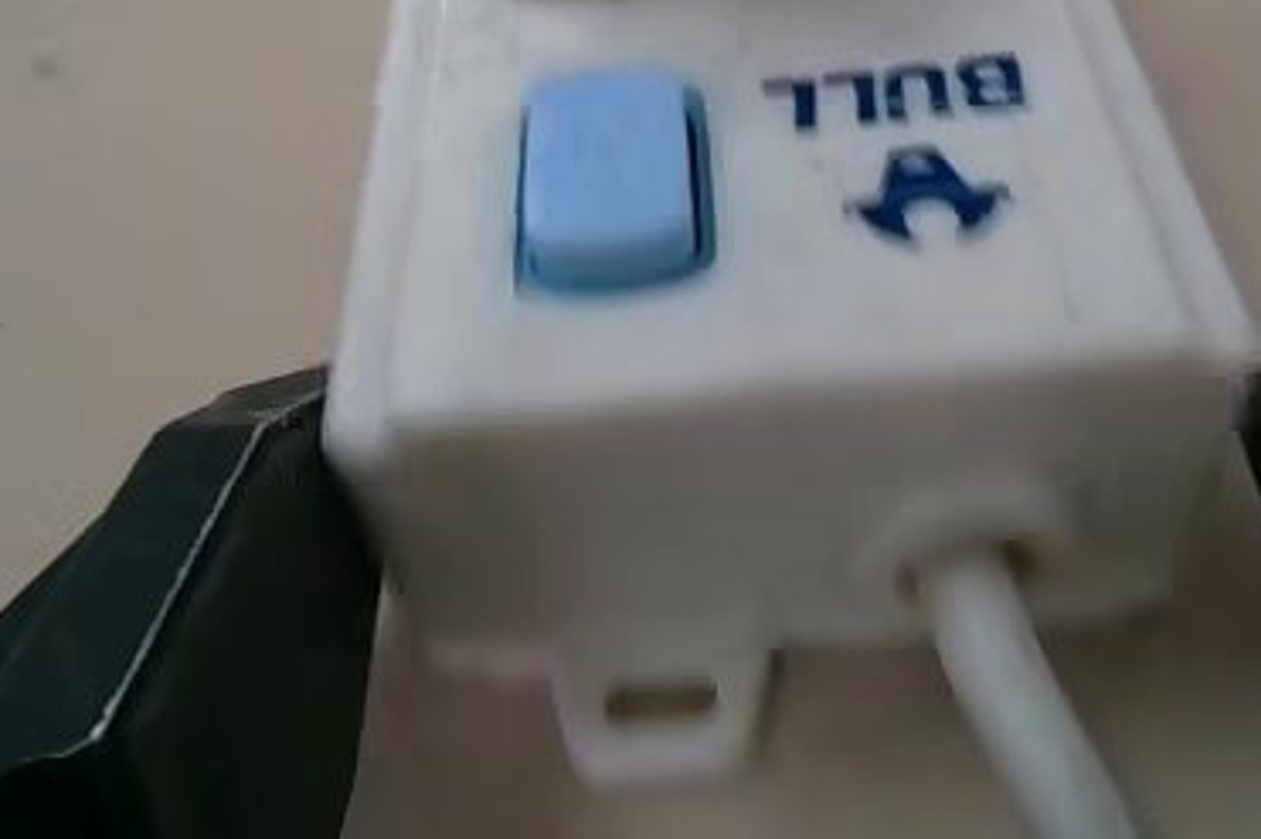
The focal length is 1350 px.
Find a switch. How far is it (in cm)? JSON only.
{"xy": [613, 168], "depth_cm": 8.7}
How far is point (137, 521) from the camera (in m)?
0.070
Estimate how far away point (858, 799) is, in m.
0.099
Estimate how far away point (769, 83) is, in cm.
9.5
